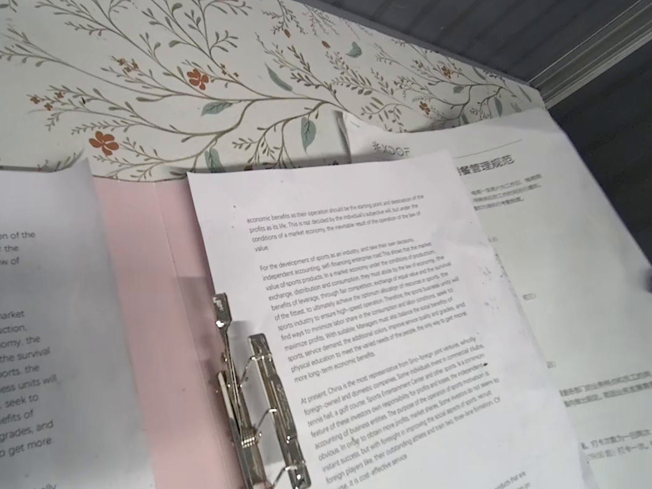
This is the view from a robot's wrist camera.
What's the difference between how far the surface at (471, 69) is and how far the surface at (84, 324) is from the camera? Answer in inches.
16.5 inches
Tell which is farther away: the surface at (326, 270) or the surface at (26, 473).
the surface at (326, 270)
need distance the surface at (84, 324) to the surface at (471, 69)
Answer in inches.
21.6 inches
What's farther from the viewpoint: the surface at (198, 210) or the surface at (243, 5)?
the surface at (243, 5)
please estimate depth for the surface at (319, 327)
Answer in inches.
9.7 inches
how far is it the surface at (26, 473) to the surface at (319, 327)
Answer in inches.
6.4 inches
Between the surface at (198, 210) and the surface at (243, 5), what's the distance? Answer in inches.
7.9 inches
